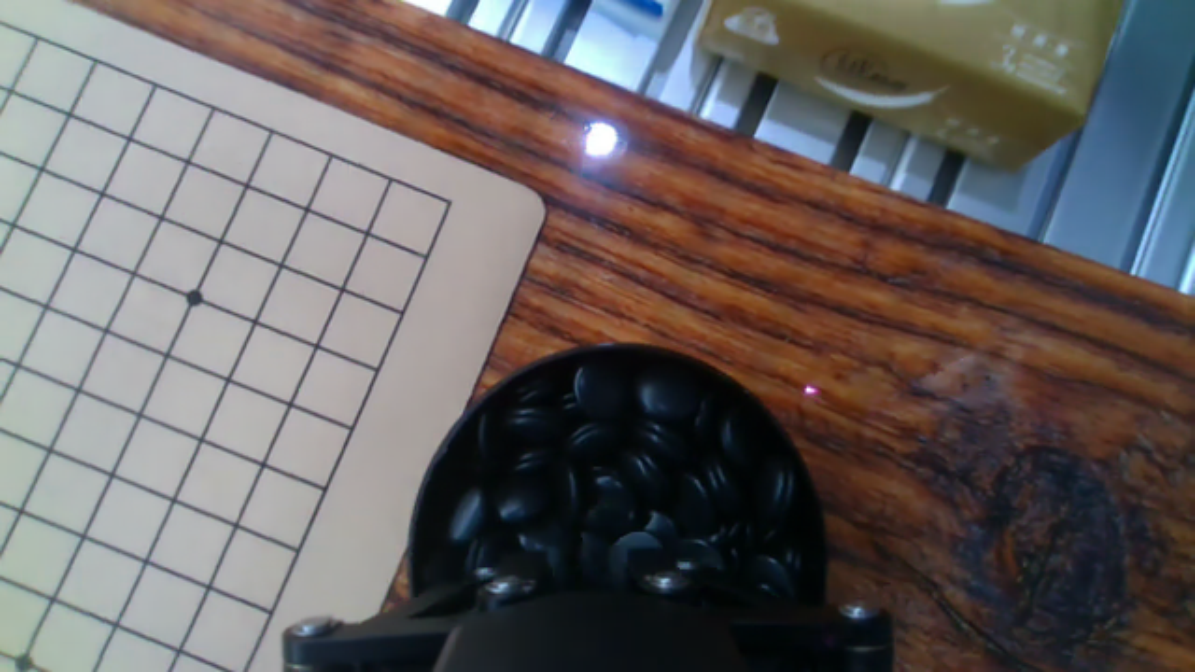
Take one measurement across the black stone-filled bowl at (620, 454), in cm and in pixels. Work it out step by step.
Physical size ≈ 11.7 cm
Opposite edges: (430, 467), (807, 476)
Size in the image = √((807 − 430)² + (476 − 467)²) = 377 px
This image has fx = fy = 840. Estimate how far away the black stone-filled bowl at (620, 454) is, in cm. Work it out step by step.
Depth = focal length × physical size ÷ size in the image = 840 × 11.7 ÷ 377 = 26.1 cm
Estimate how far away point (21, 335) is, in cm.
30.1
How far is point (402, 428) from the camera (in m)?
0.304
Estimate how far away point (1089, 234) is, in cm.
33.0
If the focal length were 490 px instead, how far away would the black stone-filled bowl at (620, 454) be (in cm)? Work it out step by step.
Depth = focal length × physical size ÷ size in the image = 490 × 11.7 ÷ 377 = 15.2 cm
